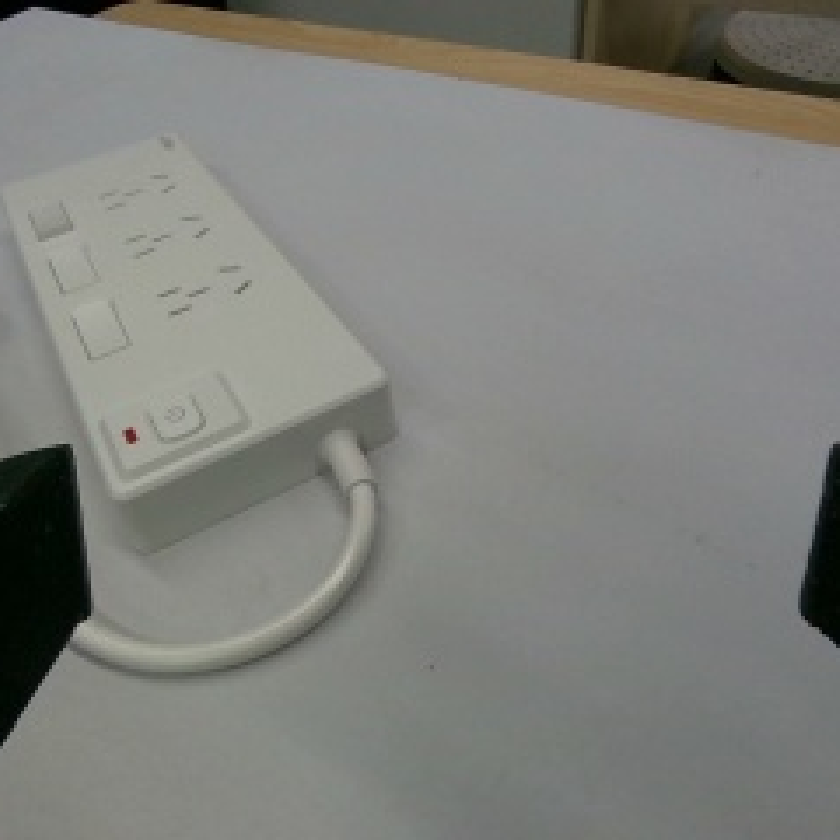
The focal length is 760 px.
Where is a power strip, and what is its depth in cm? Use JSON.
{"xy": [218, 365], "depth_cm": 23.7}
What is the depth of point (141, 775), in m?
0.174
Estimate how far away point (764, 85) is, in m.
1.597
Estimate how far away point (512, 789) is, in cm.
16.5
